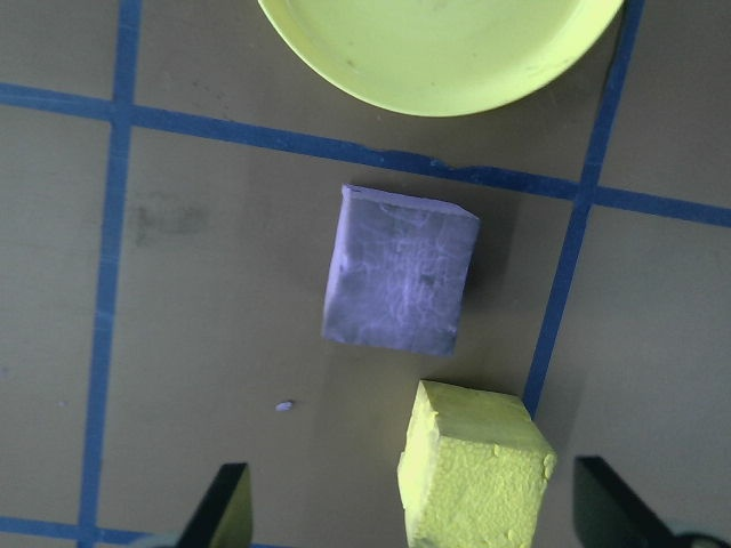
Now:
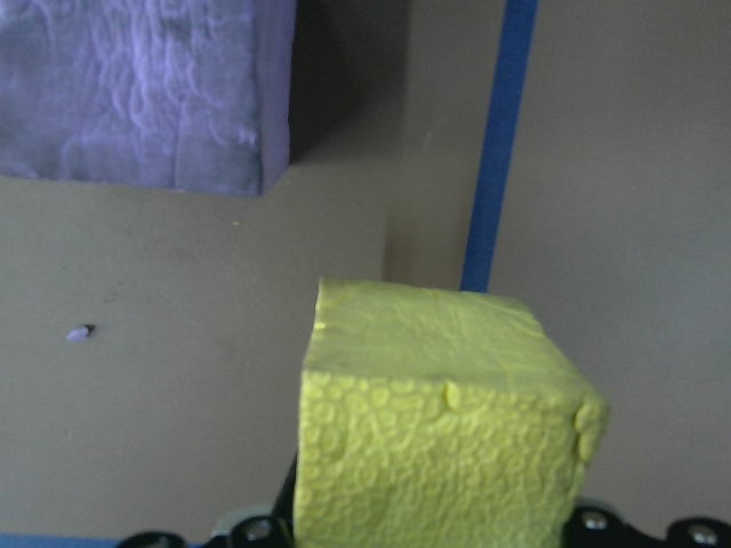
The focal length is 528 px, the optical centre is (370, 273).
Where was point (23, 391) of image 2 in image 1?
[240, 437]
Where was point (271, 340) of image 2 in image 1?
[401, 412]
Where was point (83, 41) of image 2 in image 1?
[383, 285]
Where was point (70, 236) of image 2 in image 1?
[290, 345]
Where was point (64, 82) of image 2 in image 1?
[370, 302]
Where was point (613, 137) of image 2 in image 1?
[615, 303]
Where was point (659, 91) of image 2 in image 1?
[643, 280]
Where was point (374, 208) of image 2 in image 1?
[473, 337]
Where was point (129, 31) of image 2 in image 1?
[404, 281]
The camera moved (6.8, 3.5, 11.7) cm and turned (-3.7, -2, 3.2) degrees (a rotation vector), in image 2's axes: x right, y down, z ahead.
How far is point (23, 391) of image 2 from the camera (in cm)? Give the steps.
Same point in image 1: (240, 437)
Lens distortion: small
Corrected for the turn = (240, 437) rotated by (3.7, 2, -3.2) degrees = (270, 405)
Parallax in x = 270 - 23 = 247 px
Pixels from centre = 270 - 370 = -100 px
Depth = (focal length * move right - pixels from centre * move ahead) / parallax = (528 * 6.8 - (-100) * 11.7) / 247 = (3590.4 - (-1170)) / 247 = 4760.4 / 247 = 19.3 cm
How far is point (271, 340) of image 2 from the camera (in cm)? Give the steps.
Same point in image 1: (401, 412)
Lens distortion: small
Corrected for the turn = (401, 412) rotated by (3.7, 2, -3.2) degrees = (426, 374)
Parallax in x = 426 - 271 = 155 px
Pixels from centre = 426 - 370 = 56 px
Depth = (focal length * move right - pixels from centre * move ahead) / parallax = (528 * 6.8 - 56 * 11.7) / 155 = (3590.4 - 655.2) / 155 = 2935.2 / 155 = 18.9 cm
